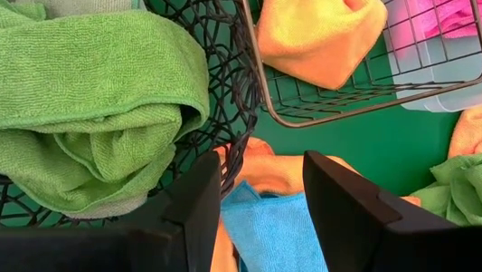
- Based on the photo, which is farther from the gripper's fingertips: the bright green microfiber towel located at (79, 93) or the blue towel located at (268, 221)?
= blue towel
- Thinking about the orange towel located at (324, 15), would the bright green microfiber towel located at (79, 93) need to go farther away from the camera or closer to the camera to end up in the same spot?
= farther
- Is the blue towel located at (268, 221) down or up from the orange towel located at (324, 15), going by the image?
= down
